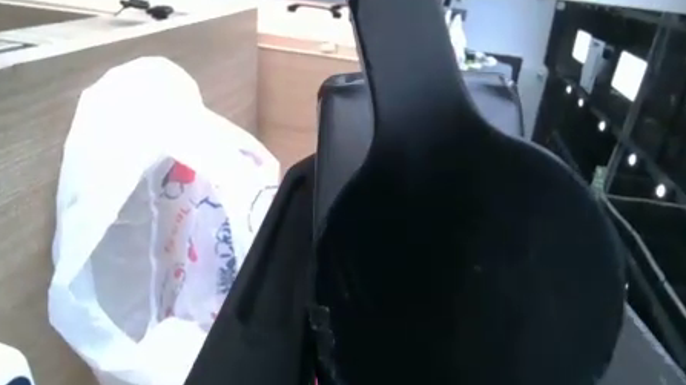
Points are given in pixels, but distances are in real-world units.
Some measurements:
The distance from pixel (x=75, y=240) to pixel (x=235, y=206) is 17.4 cm.
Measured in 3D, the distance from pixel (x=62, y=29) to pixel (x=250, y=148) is 27.0 cm.
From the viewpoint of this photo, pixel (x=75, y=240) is 34.5 cm away.
